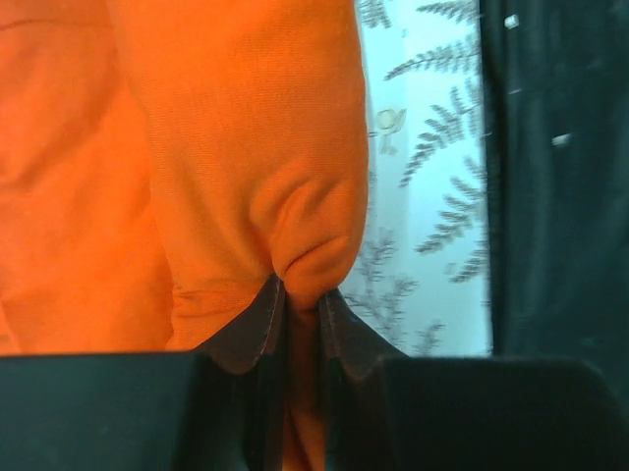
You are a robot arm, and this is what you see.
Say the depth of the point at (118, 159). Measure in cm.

Close to 15 cm.

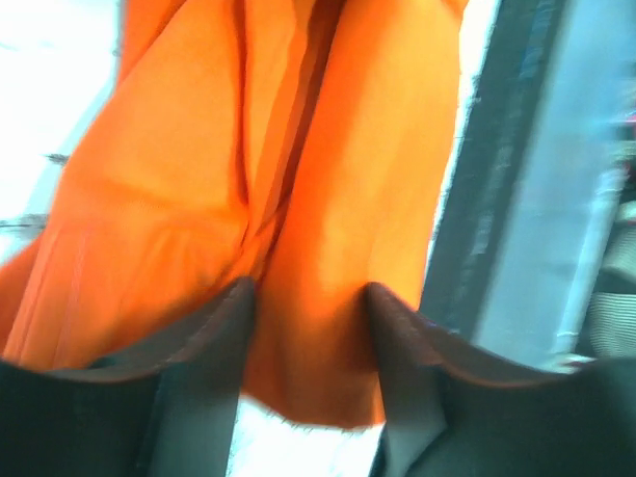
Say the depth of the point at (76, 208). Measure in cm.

Close to 10 cm.

